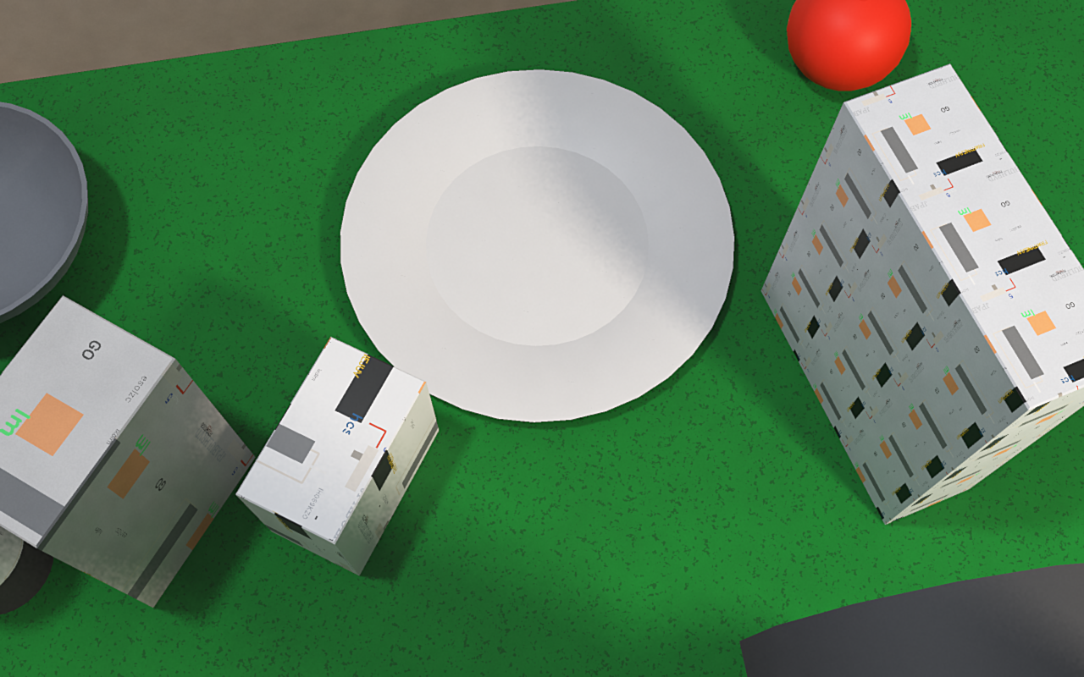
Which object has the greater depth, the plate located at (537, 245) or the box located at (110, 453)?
The plate
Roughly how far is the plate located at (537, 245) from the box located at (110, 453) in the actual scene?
29.2 cm
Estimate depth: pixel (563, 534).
63.1 cm
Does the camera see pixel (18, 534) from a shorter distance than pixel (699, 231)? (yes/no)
Yes
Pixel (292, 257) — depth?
69.4 cm
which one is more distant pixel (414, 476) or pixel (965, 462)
Pixel (414, 476)
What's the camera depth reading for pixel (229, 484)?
63.1 cm
